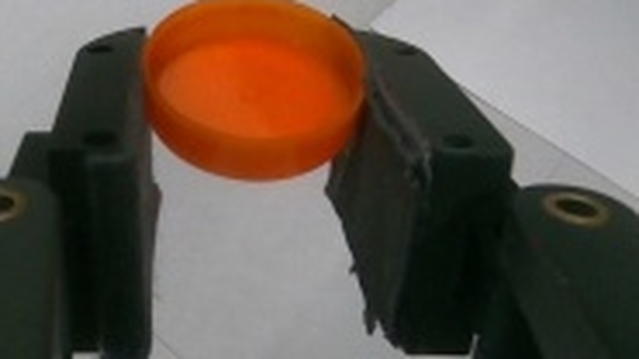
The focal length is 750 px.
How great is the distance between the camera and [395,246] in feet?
0.311

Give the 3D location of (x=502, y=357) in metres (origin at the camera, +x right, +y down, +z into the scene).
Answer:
(0.020, 0.020, 0.087)

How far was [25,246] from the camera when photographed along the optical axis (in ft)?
0.224

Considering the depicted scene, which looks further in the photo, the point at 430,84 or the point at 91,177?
the point at 430,84

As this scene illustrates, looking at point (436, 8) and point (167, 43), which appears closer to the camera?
point (167, 43)

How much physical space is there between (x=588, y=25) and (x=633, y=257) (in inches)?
6.43

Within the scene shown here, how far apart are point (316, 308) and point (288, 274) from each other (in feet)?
0.034

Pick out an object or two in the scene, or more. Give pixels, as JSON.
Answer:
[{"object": "orange cap", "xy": [253, 84]}]

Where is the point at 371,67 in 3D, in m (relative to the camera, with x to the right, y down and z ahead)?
(0.007, -0.016, 0.106)

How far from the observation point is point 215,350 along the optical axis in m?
0.165

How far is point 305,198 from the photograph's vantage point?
0.188 m

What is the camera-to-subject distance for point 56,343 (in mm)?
60

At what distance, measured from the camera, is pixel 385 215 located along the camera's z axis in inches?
3.86

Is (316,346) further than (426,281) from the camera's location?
Yes

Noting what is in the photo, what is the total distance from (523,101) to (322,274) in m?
0.075

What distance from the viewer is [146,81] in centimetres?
10.3

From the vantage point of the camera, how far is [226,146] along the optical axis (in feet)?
0.323
